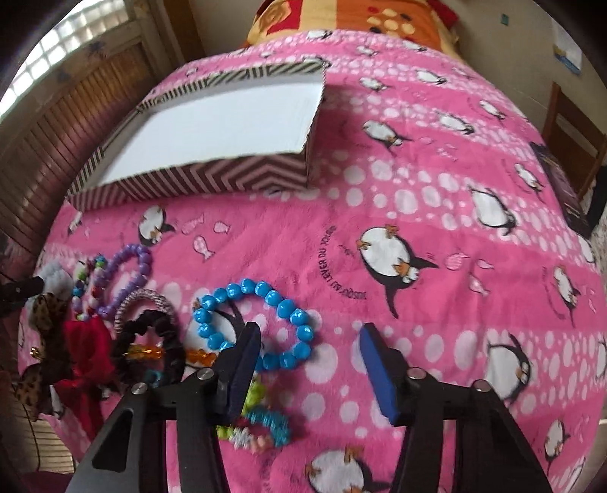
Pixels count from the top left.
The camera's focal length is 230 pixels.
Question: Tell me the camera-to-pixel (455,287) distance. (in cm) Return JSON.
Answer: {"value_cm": 12.5}

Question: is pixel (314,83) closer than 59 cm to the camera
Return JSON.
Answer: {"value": true}

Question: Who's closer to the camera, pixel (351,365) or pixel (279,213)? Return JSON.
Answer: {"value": "pixel (351,365)"}

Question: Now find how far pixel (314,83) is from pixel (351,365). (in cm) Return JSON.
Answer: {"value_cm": 33.0}

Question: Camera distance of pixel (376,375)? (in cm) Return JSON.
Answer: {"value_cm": 8.7}

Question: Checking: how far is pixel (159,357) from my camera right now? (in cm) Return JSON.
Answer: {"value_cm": 11.6}

